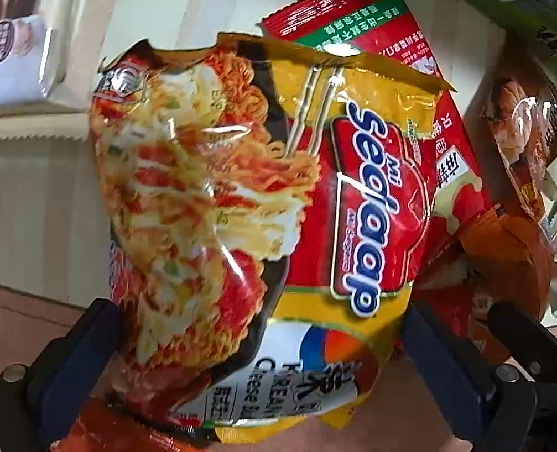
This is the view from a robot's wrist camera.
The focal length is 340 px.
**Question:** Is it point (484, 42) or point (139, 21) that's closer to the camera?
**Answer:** Point (139, 21)

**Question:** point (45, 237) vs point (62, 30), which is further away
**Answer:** Point (45, 237)

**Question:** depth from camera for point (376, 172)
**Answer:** 9.2 centimeters

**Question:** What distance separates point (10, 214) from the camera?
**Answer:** 10.2 centimeters

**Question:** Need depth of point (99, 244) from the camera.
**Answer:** 11.3 centimeters

